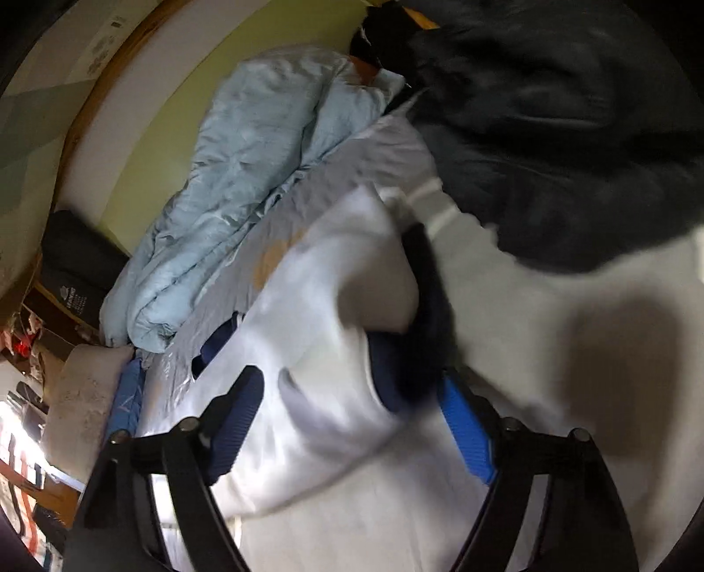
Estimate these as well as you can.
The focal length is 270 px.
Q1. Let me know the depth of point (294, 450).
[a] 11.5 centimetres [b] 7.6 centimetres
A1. [a]

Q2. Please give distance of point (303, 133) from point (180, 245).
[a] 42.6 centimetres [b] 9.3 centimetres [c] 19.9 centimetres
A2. [a]

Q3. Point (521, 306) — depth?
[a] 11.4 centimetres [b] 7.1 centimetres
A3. [a]

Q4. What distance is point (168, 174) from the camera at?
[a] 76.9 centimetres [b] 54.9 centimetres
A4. [a]

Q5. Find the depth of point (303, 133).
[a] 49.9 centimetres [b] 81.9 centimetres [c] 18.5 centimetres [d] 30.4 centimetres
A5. [a]

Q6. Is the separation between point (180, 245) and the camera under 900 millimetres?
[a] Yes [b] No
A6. [a]

